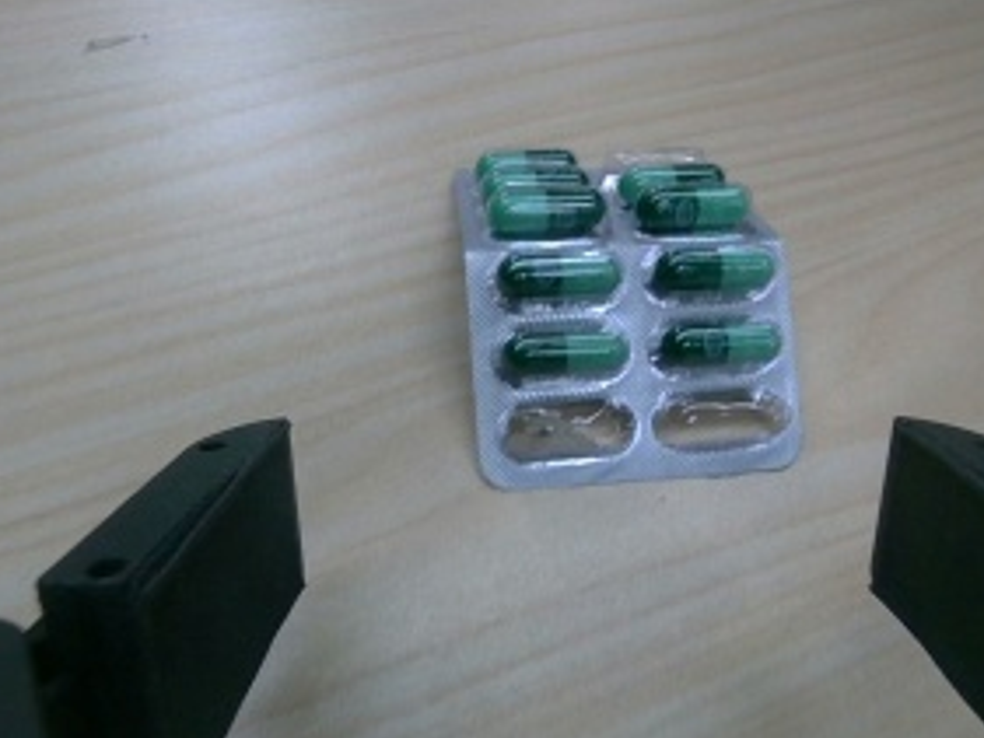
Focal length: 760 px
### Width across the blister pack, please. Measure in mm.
Best guess: 56 millimetres.

